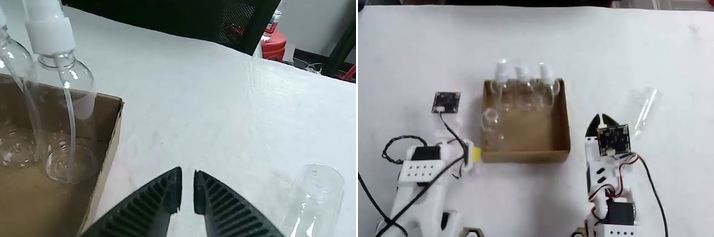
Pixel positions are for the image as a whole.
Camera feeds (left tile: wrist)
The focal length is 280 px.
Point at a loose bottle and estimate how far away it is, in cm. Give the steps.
Location: (310, 210)
Edge pixels: (291, 204), (337, 218)
Apparent size = sqrt((337 - 291)^2 + (218 - 204)^2) = 48 px
Actual size: about 4.4 cm
Distance = focal length * actual size / apparent size = 280 * 4.4 / 48 = 25.7 cm
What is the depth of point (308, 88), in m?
0.418
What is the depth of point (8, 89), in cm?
19.0
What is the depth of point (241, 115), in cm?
33.3
